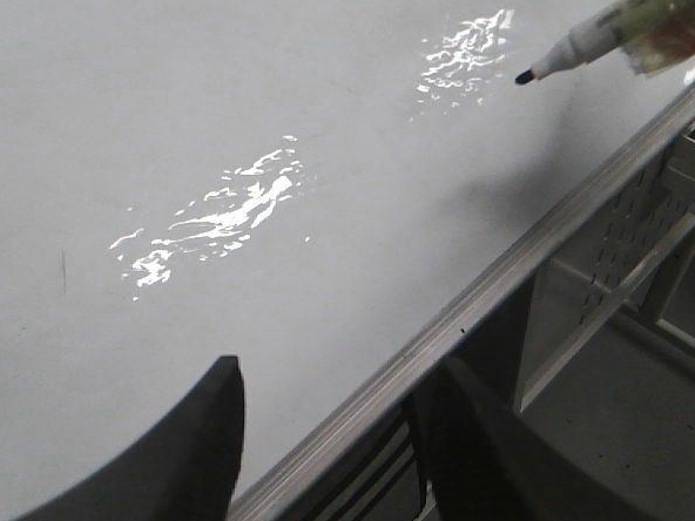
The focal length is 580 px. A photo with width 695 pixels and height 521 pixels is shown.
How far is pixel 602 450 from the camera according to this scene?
1093 millimetres

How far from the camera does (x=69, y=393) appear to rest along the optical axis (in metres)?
0.231

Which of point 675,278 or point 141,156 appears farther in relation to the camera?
point 675,278

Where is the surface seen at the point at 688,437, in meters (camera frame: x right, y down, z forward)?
(0.621, 0.321, 1.092)

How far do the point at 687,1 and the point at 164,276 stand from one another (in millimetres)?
225

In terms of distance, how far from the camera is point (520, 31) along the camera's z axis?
32.5 centimetres

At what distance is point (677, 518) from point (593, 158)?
36.05 inches

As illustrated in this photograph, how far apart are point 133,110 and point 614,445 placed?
1110 millimetres

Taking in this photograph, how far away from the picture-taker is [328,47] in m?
0.275

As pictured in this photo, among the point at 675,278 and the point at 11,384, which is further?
the point at 675,278

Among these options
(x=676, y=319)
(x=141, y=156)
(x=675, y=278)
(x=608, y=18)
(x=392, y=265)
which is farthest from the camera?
(x=676, y=319)

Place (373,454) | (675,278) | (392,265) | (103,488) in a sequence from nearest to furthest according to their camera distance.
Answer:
1. (103,488)
2. (392,265)
3. (373,454)
4. (675,278)

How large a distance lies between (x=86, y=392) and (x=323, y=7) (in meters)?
0.201

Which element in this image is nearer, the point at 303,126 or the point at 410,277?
the point at 303,126

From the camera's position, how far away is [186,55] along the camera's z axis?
0.804 ft

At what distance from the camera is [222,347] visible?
258 mm

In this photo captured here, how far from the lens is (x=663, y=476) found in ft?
3.455

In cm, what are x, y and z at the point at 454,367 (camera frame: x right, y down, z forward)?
(2.0, 2.0, 10.8)

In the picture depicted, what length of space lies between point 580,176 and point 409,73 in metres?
0.128

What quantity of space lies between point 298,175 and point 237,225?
3.8cm

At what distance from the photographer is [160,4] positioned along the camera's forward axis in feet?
0.784

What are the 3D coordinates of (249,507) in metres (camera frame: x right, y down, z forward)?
(-0.044, 0.110, 0.265)

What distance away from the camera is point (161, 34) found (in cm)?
24.0
